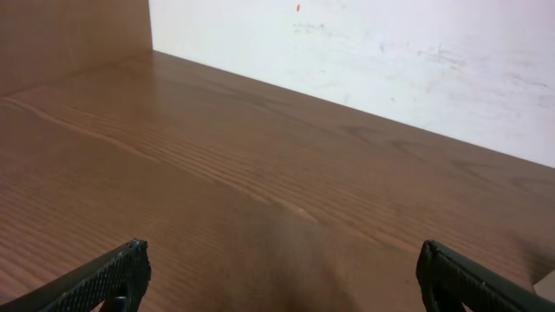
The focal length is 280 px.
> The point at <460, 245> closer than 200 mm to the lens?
no
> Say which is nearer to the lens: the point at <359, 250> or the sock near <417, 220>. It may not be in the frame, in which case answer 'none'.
none
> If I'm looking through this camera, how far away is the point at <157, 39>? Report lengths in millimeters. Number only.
681
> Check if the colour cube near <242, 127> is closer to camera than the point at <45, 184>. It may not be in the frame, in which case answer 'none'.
none
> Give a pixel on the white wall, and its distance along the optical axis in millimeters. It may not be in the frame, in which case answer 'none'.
<391, 60>, 531 mm
